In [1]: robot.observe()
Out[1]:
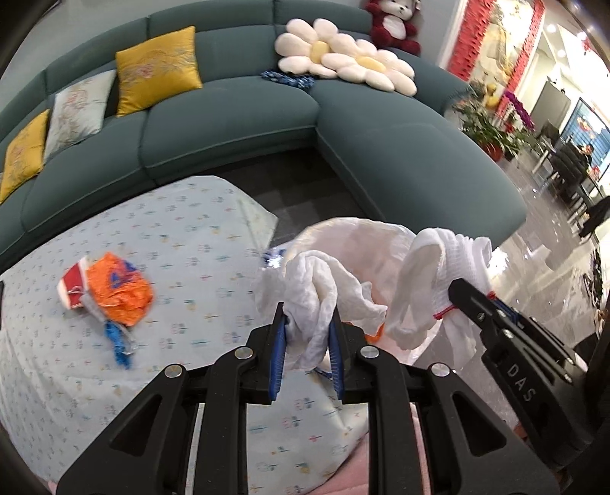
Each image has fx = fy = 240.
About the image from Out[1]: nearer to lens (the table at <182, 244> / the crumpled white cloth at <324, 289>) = the crumpled white cloth
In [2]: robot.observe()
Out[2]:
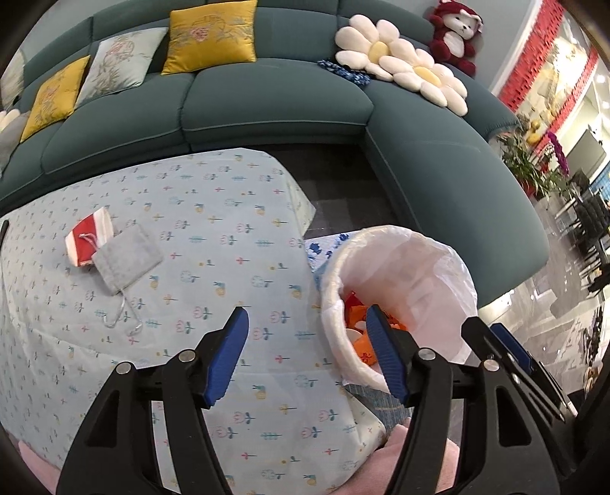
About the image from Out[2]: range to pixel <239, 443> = 19.1 cm
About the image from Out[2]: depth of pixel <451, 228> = 51.4 cm
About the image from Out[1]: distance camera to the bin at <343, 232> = 39.5 cm
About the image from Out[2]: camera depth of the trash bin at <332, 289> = 27.6 cm
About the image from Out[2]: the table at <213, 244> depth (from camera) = 31.1 cm
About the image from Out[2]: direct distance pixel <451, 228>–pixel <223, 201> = 52.6 cm
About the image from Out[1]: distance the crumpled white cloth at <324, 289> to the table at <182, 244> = 32.7 cm
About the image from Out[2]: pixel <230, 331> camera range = 9.7 cm
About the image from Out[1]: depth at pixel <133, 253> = 33.3 cm
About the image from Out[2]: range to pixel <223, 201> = 34.9 cm
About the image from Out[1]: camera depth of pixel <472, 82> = 121.0 cm
